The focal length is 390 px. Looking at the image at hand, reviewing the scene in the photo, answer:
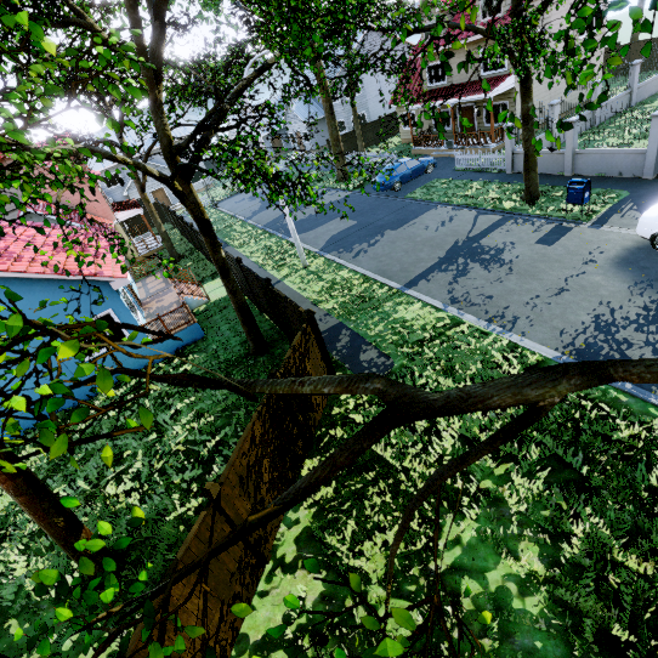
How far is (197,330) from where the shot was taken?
16.4 metres

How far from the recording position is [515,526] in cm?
678

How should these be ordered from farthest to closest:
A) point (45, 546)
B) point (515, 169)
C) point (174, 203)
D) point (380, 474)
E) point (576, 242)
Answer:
point (174, 203) > point (515, 169) > point (576, 242) > point (45, 546) > point (380, 474)

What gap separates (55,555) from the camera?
9.02 meters

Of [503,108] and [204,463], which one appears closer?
[204,463]

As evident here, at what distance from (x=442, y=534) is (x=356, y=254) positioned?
14562mm

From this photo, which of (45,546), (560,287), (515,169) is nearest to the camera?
(45,546)

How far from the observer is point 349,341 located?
1340cm

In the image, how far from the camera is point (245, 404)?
12012 mm

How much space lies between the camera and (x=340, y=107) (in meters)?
43.1

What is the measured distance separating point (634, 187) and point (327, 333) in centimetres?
1394

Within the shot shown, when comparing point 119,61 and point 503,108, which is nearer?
point 119,61

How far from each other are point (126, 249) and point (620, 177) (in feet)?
66.2

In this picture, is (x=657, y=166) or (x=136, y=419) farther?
(x=657, y=166)

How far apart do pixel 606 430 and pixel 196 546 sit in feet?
26.9

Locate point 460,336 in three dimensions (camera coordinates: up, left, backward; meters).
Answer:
(-0.26, -4.03, -12.07)

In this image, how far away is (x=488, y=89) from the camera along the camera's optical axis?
4.22m

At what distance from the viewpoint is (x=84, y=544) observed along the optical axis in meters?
2.29

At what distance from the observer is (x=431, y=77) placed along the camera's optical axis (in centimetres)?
2933

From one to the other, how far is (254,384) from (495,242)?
1609 cm

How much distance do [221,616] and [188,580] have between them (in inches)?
165

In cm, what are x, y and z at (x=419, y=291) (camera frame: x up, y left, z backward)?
(139, -343, -1499)

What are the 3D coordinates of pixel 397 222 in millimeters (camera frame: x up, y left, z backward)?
(5718, -3685, -21419)
